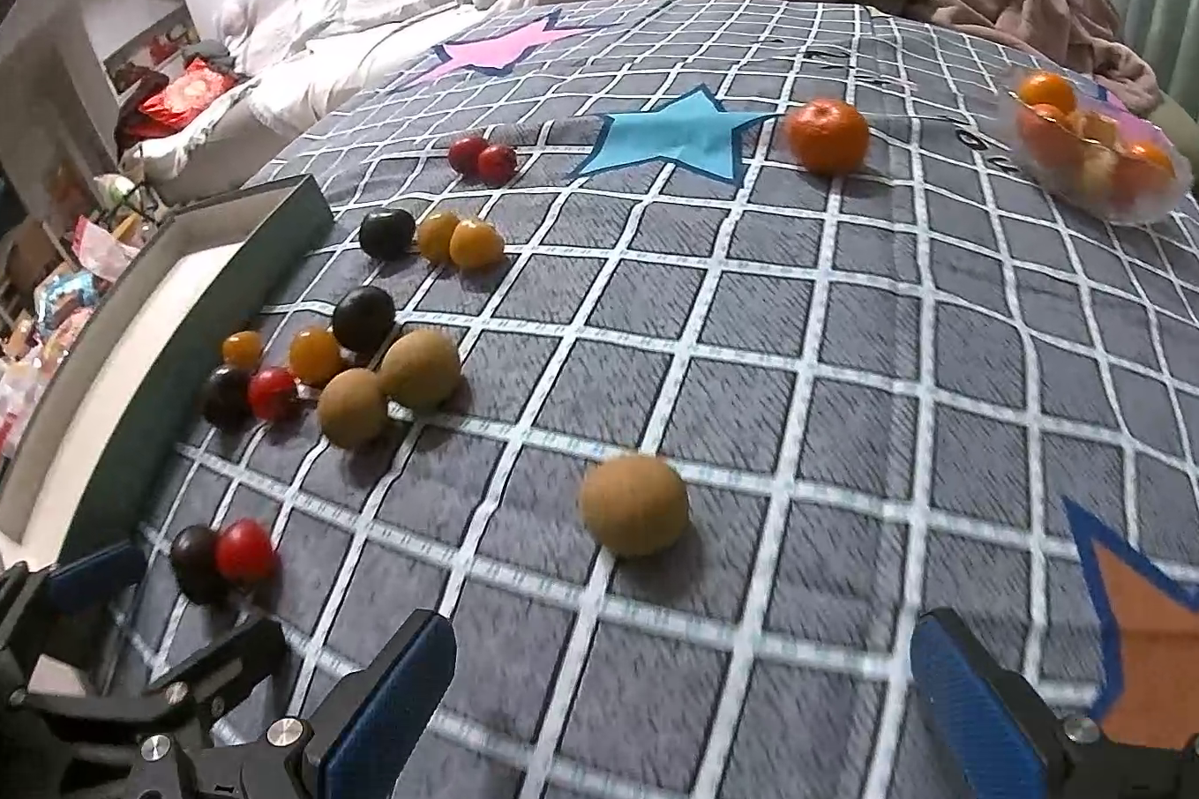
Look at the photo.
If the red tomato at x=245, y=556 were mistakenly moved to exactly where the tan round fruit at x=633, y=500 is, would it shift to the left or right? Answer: right
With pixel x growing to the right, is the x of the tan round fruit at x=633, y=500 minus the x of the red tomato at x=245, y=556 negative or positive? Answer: positive
